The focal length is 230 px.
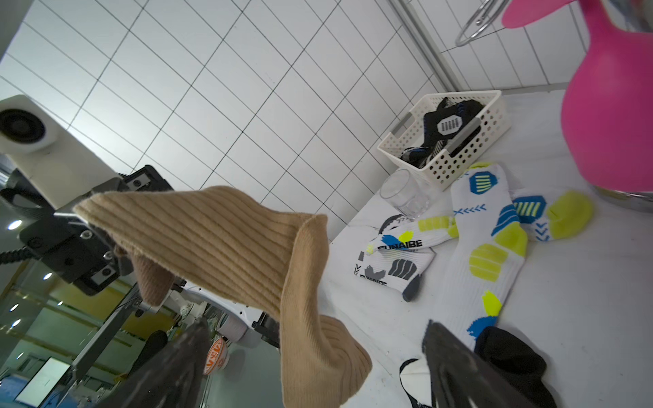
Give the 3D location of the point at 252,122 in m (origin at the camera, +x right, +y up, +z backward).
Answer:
(-0.194, 0.226, -0.685)

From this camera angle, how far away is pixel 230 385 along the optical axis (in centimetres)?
75.0

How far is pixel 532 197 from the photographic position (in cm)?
36.3

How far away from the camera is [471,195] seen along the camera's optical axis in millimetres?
441

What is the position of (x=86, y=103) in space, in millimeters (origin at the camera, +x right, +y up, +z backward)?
(-608, 246, -600)

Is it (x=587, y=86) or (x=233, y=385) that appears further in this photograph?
(x=233, y=385)

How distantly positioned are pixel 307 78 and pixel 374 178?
37.4 centimetres

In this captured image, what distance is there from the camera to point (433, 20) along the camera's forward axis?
0.608m

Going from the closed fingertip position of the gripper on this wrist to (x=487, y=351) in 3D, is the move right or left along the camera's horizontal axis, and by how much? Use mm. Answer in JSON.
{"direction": "right", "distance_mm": 211}

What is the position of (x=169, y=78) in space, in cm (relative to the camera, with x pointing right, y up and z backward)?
(-39.5, 31.6, -61.3)

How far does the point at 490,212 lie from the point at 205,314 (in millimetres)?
1147

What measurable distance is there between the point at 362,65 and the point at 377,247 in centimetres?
50.9

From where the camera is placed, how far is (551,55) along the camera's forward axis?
46.1cm

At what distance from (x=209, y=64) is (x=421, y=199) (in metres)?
0.642

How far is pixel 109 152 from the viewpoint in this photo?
2.117 ft

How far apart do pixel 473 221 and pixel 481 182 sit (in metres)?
0.089

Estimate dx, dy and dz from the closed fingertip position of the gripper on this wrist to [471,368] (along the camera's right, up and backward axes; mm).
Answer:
(47, 4, 26)

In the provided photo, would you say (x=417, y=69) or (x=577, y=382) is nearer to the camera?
(x=577, y=382)

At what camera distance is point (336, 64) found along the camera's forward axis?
674mm

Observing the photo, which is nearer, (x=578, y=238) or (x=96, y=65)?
(x=578, y=238)

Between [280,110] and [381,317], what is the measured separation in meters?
0.579

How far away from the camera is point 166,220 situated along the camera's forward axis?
0.130 meters

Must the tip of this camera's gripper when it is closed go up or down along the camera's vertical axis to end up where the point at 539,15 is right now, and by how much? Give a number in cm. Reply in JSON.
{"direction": "up", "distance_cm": 16.0}

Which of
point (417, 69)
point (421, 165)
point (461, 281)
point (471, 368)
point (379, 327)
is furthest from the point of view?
point (417, 69)

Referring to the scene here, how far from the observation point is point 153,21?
0.569m

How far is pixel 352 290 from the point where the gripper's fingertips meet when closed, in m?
0.511

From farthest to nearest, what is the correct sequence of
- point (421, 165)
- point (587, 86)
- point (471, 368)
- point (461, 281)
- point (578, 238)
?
point (421, 165), point (461, 281), point (578, 238), point (587, 86), point (471, 368)
